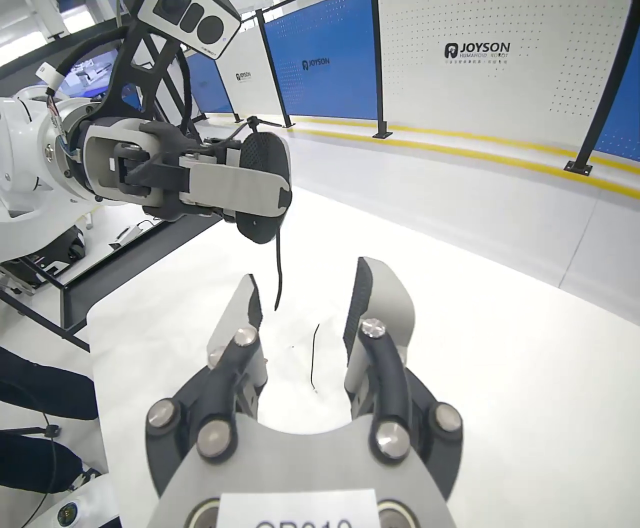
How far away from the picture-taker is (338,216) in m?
0.53

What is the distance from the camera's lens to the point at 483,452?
21.9cm

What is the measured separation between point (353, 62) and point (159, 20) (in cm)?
137.4

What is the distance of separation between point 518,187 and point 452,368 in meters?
1.33

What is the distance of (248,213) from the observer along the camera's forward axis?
0.456 feet

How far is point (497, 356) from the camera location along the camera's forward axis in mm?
275

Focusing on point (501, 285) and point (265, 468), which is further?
point (501, 285)

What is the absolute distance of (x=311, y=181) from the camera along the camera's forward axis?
153.2cm

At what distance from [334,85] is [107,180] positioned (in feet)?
4.93

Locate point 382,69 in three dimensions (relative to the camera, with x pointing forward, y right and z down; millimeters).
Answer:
(1170, 334, -882)

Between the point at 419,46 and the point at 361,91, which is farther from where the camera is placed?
the point at 361,91

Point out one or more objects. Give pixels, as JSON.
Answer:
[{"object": "short thin black strand", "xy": [313, 355]}]

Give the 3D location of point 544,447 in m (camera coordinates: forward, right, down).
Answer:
(0.206, 0.223, 0.193)

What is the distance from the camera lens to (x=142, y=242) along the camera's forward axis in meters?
0.97

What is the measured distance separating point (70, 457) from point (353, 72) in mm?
1920

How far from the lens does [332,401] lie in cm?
28.3

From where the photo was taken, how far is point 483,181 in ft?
3.97

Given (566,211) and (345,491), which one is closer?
(345,491)
